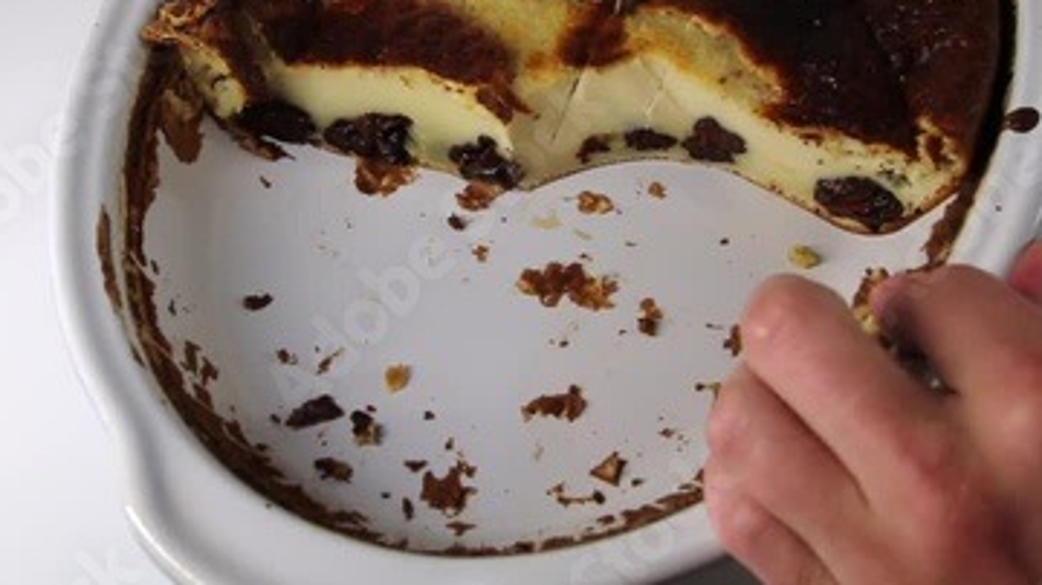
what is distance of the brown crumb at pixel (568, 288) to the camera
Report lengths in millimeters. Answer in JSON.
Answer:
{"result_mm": 553}
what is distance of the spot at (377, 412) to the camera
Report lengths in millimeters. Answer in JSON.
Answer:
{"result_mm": 544}
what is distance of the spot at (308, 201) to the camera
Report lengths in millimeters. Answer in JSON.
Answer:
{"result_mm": 582}
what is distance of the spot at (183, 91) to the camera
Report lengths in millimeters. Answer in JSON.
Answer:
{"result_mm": 590}
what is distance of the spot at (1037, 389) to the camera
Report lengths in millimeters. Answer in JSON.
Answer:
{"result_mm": 380}
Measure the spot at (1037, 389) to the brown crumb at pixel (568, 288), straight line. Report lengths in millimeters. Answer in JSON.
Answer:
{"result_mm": 189}
